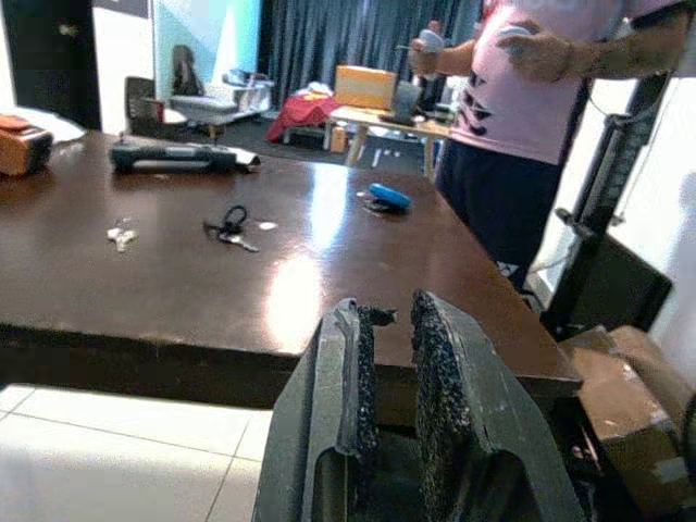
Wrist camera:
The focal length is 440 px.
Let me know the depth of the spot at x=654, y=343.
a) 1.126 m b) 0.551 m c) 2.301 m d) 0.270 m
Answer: a
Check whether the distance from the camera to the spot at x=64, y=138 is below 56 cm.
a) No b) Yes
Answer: a
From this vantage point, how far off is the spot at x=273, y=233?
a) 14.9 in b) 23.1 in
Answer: b
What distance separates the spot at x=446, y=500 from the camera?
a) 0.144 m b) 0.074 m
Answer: b
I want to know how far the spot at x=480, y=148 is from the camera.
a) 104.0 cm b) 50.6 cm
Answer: a
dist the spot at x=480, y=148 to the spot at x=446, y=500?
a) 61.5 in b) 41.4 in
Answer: b
